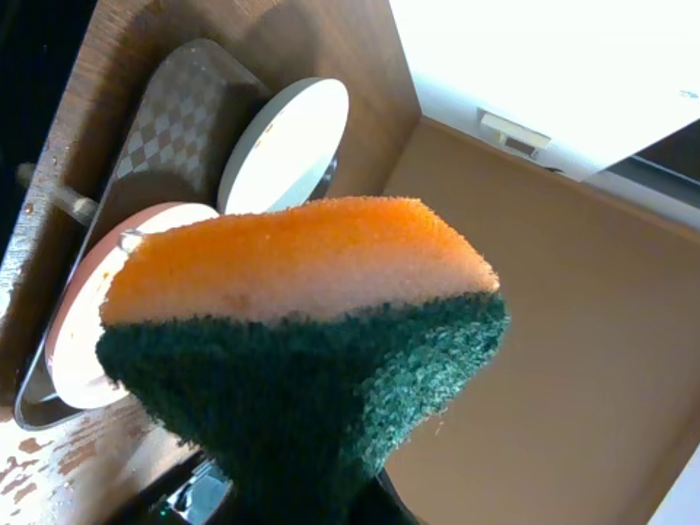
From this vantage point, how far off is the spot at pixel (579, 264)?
~106.4 cm
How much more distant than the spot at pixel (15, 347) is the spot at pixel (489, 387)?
~81.2 cm
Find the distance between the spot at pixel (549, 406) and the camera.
~107.9 cm
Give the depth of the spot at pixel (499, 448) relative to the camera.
~109.7 cm
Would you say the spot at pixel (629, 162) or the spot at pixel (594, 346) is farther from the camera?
The spot at pixel (594, 346)
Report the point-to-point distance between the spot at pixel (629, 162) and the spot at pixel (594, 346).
~42.2 cm
